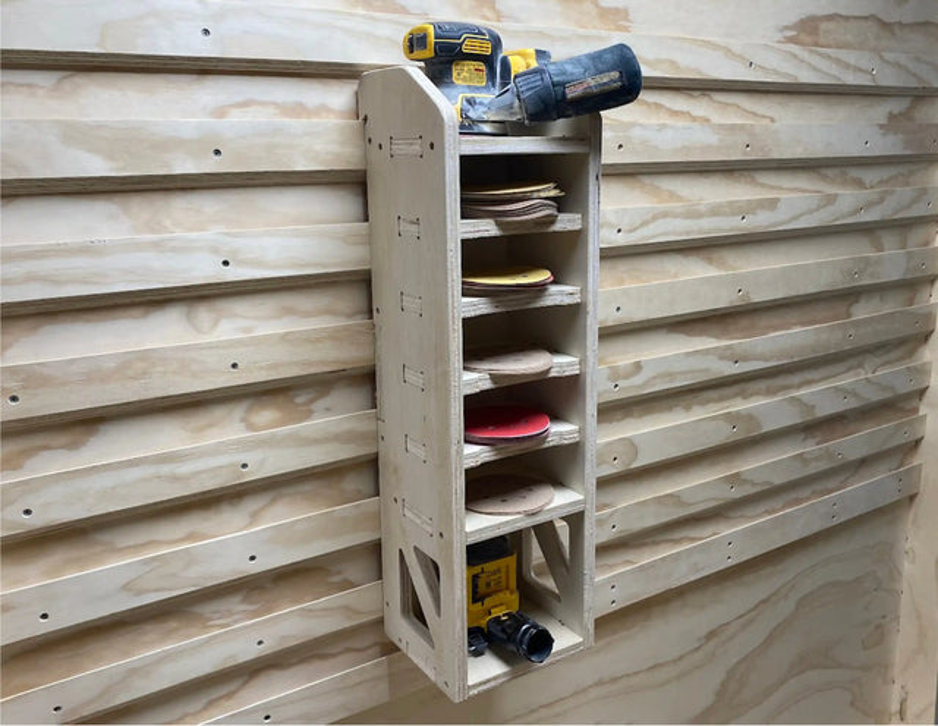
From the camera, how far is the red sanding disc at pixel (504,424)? around 1.94m
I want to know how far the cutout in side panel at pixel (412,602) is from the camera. around 2.06m
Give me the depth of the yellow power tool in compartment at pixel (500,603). around 2.03m
